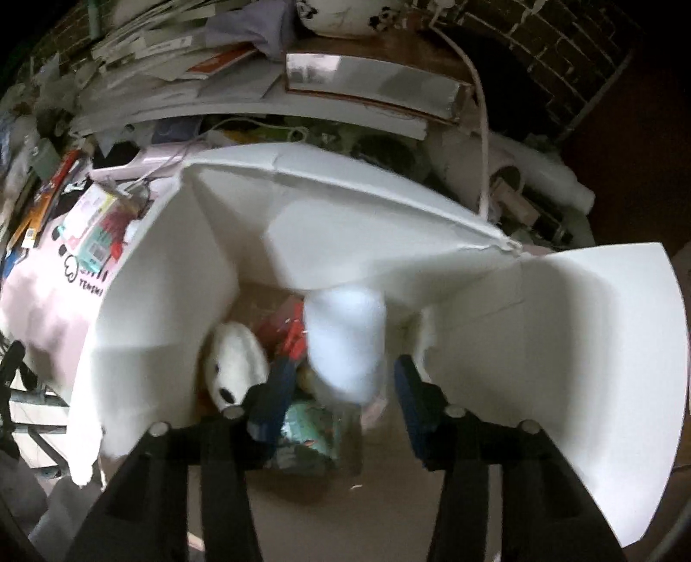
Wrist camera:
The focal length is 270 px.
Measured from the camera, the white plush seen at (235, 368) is 14.1 centimetres away.
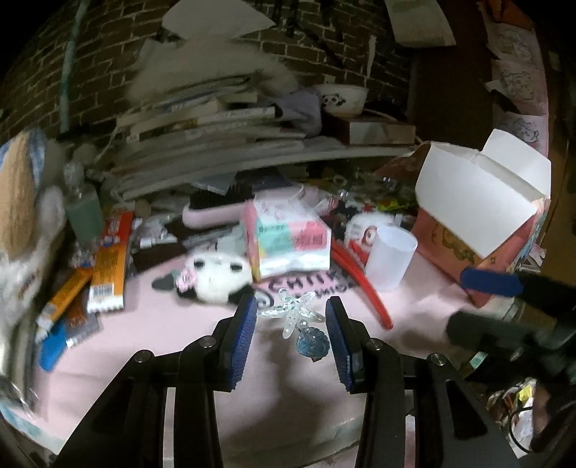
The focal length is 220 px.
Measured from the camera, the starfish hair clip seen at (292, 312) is 13.2 centimetres away.
